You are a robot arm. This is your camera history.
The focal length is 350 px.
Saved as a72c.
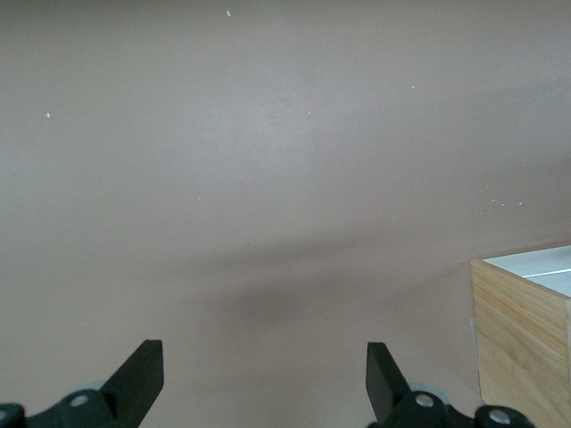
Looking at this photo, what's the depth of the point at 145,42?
around 52.8 cm

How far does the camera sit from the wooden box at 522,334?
around 47.8 cm

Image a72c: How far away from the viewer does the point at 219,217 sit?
around 56.6 cm

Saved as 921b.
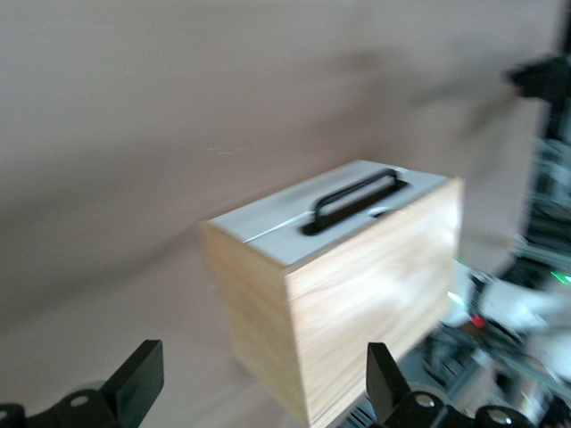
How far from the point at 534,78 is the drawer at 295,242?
around 104.0 cm

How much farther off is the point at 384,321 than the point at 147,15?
around 10.1 cm

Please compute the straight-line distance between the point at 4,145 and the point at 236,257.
around 26.5 cm

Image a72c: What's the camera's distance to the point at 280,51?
around 53.3 cm

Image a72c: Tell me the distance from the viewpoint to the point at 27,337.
around 58.7 cm

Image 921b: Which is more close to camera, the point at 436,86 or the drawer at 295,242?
the drawer at 295,242

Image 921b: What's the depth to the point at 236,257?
around 42.9 cm

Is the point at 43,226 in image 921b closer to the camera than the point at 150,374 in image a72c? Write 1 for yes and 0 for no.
0

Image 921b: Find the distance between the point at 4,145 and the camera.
around 34.3 cm

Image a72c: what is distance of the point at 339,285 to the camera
around 58.5 cm

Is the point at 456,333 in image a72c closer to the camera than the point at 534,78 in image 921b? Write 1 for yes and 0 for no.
1

